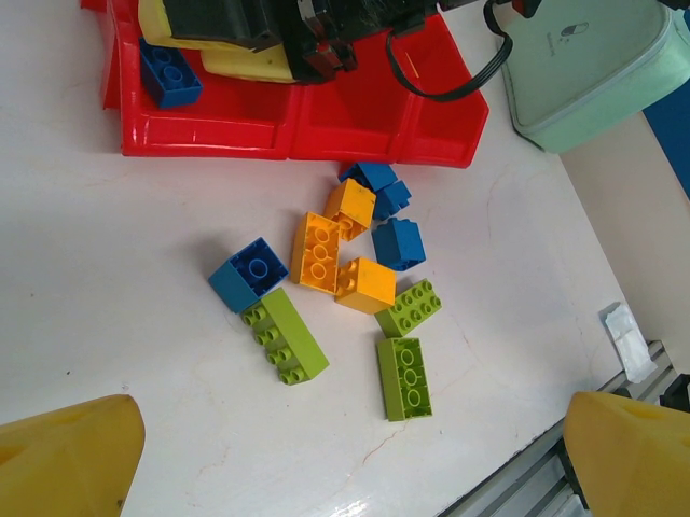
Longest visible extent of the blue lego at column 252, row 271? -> It's about 4.8 centimetres long.
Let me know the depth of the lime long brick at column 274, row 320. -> Looks like 27.6 centimetres.
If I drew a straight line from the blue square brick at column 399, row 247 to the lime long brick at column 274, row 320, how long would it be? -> About 14.3 centimetres apart.
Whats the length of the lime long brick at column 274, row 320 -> I'd guess 6.1 centimetres.
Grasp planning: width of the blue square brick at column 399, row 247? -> Roughly 4.2 centimetres.
